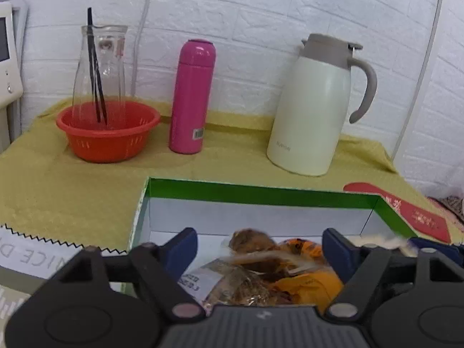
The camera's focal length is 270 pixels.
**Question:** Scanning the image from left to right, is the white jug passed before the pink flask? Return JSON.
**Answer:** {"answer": "no"}

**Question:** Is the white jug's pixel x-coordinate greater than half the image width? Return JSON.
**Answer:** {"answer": "yes"}

